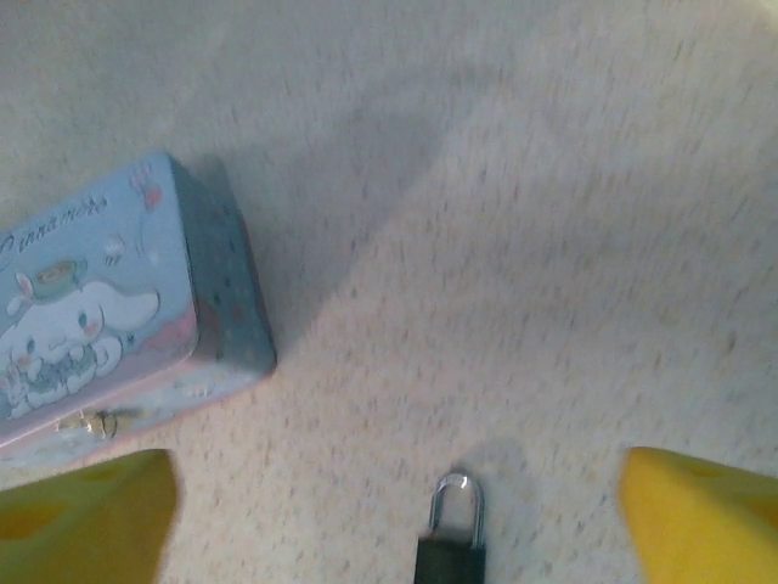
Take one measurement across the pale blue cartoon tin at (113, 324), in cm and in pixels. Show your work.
True size ≈ 13.8 cm
Endpoints: (62, 204), (156, 424)
Size in the image = sqrt((156 - 62)^2 + (424 - 204)^2) = 239 px
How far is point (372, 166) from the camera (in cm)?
30.6
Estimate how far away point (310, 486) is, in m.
0.25
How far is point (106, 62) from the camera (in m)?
0.43
